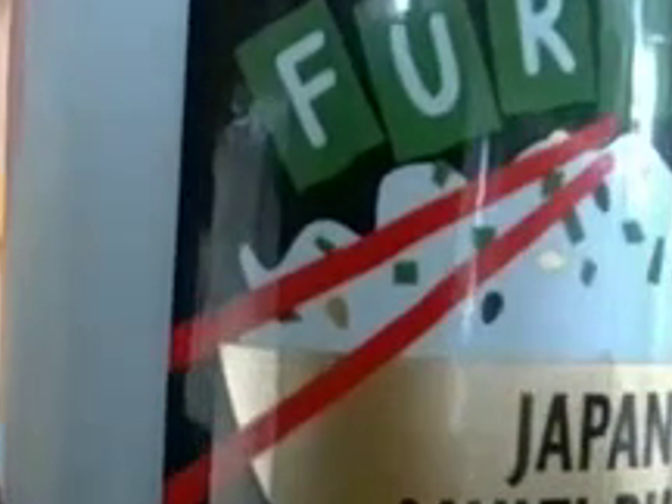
depth at the surface at (x=51, y=42) (cm) = 6.9
the surface at (x=611, y=85) camera depth (cm) = 6.5
depth to the surface at (x=219, y=340) (cm) = 6.3
